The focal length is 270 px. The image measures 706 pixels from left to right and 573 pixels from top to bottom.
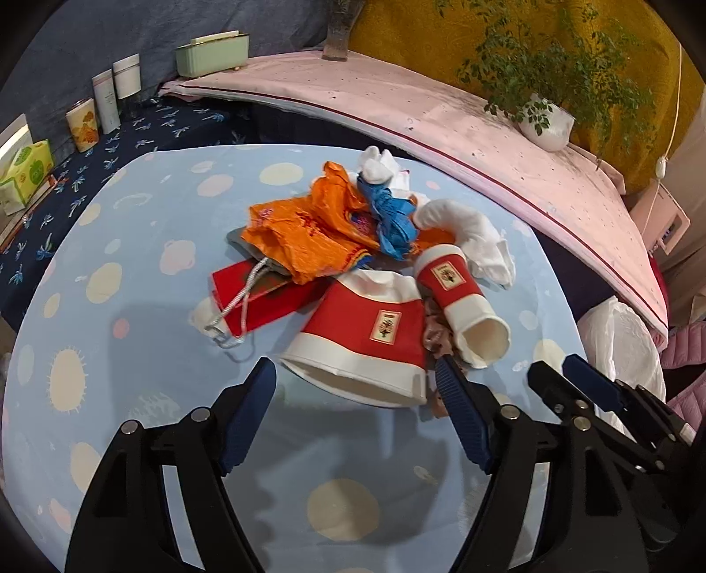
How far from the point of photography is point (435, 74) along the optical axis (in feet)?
2.48

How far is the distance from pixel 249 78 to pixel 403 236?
0.55 metres

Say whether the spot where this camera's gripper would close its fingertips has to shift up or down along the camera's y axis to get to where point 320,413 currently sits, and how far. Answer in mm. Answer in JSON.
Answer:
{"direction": "down", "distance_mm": 48}

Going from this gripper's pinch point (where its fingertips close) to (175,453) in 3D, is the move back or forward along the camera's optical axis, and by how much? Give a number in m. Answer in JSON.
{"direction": "back", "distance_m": 0.078}

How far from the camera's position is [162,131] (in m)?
0.41

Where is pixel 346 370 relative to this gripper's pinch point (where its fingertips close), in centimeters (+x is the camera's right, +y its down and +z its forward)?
(-0.4, 1.2, 1.5)

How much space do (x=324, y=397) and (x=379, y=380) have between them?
1.83 inches

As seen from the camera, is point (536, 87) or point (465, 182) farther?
point (536, 87)

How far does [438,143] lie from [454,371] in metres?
0.36

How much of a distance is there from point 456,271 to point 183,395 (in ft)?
0.67

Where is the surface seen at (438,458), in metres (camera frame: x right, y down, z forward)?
(0.058, 0.118, 0.152)

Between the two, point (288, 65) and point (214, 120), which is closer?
point (214, 120)

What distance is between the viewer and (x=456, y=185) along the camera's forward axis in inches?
13.79

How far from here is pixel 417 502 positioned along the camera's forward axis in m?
0.13

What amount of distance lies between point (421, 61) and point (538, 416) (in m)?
1.13

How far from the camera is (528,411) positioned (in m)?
0.18

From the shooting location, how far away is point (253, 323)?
18.7 centimetres

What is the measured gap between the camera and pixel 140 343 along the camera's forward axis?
0.16m

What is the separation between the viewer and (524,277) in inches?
10.49

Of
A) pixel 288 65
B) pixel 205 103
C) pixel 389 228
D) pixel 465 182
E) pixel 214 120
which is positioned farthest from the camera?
pixel 288 65

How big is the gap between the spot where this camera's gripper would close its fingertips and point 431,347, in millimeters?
53

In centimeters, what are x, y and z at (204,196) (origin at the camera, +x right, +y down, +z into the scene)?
(-17.0, -10.2, 26.3)

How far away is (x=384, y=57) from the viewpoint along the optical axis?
79.5 cm

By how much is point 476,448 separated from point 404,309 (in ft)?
0.39

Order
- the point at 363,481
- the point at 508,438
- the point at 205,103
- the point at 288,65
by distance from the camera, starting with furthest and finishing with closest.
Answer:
1. the point at 288,65
2. the point at 205,103
3. the point at 363,481
4. the point at 508,438

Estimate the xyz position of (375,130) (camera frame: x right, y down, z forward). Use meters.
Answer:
(0.034, -0.239, 0.368)

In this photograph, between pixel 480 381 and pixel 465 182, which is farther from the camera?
pixel 465 182
